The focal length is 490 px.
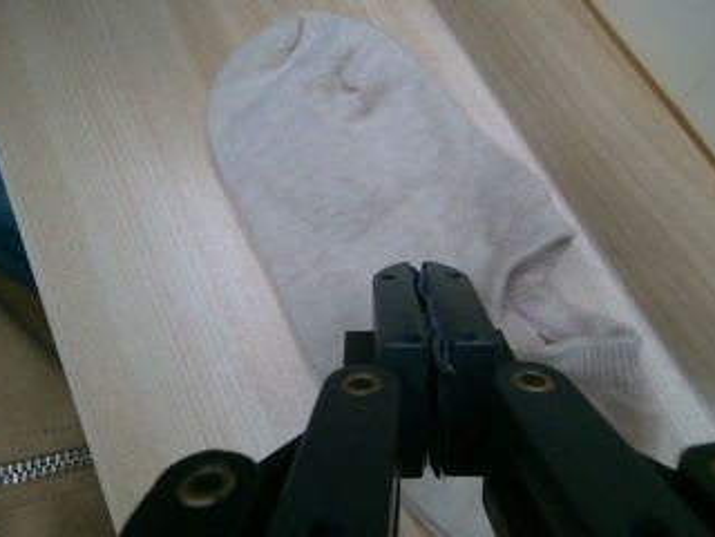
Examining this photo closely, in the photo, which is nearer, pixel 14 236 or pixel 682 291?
pixel 682 291

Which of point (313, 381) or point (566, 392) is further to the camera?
point (313, 381)

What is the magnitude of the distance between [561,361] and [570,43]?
10.7 centimetres

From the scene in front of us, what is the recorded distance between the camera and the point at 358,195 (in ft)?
0.521

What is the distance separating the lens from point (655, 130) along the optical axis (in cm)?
15.0

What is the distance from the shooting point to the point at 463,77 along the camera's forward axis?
163 mm

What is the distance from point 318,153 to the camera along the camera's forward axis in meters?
0.164

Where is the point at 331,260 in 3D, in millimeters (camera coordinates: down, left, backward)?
(-2, 8, -155)

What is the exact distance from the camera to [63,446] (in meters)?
0.170

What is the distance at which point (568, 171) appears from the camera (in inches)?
5.95

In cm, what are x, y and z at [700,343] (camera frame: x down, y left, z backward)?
(2.1, -9.8, -13.5)

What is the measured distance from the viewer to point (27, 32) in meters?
0.195

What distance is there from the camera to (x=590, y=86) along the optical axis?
156mm

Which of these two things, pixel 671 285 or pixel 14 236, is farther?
pixel 14 236

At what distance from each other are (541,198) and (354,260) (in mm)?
62

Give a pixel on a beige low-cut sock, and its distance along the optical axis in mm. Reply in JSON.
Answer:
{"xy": [372, 191], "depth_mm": 158}

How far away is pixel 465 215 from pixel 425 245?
0.052 feet

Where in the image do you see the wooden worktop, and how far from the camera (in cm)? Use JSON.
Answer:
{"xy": [126, 224], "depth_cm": 16.9}

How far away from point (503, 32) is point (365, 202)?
0.253 feet
